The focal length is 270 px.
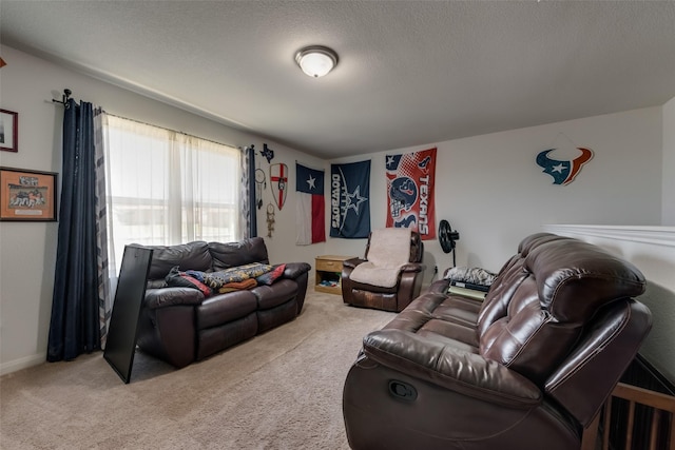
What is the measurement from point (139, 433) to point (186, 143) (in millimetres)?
2672

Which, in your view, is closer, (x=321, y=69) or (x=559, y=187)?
(x=321, y=69)

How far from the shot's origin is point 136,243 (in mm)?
2482

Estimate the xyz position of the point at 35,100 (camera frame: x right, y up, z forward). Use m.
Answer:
(-2.31, 0.95, 2.06)

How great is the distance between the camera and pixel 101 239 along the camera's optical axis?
7.57ft

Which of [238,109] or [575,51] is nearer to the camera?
[575,51]

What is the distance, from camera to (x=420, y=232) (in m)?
4.29

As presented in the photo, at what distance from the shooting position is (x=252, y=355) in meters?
2.21

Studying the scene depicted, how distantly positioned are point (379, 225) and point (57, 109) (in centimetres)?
401

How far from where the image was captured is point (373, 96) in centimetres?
267

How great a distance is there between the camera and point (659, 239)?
1100 millimetres

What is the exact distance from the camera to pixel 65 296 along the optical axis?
2119 mm

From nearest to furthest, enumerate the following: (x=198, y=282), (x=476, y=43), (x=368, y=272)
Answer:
(x=476, y=43) → (x=198, y=282) → (x=368, y=272)

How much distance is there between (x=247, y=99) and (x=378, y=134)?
6.04 ft

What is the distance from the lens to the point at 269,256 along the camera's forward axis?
407 centimetres

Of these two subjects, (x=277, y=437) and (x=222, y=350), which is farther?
(x=222, y=350)

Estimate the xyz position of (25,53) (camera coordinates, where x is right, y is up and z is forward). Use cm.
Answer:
(-232, 128, 200)

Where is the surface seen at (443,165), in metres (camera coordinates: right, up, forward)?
(1.63, 0.91, 4.12)

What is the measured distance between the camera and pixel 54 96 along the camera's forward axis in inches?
84.4

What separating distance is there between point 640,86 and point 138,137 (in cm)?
472

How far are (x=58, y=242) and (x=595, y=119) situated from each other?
18.1 feet

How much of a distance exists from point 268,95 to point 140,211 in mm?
1682

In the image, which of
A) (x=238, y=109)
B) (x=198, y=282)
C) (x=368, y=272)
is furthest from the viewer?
(x=368, y=272)
